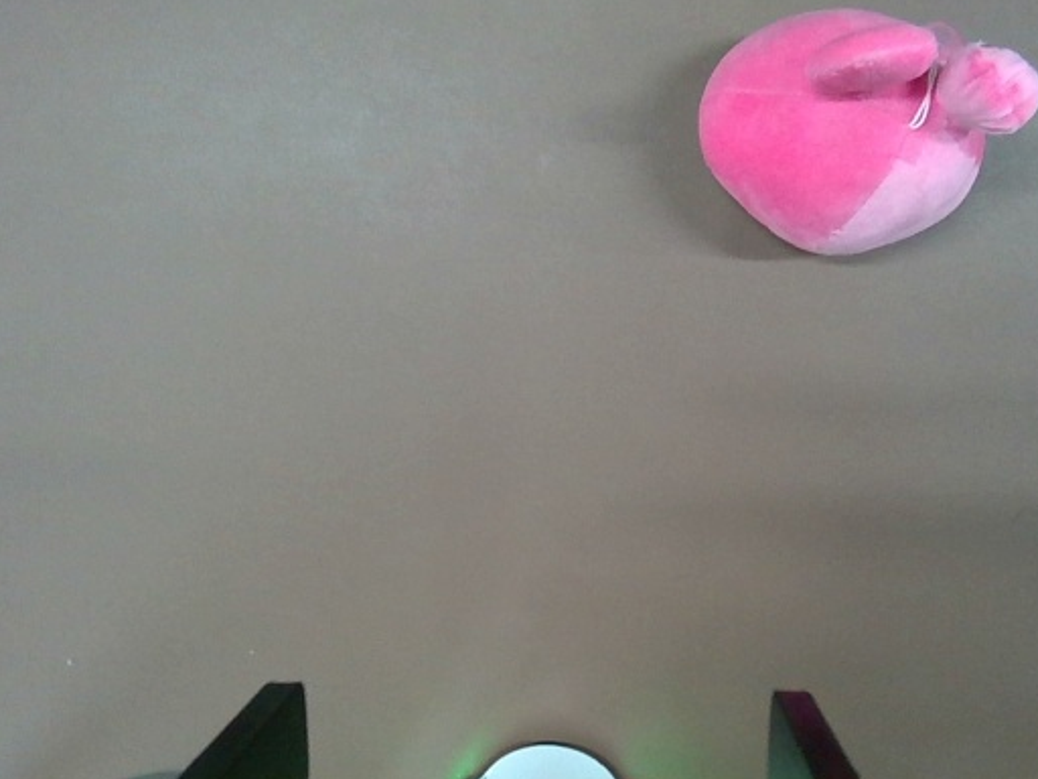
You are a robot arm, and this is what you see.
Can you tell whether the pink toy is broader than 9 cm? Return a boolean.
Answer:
true
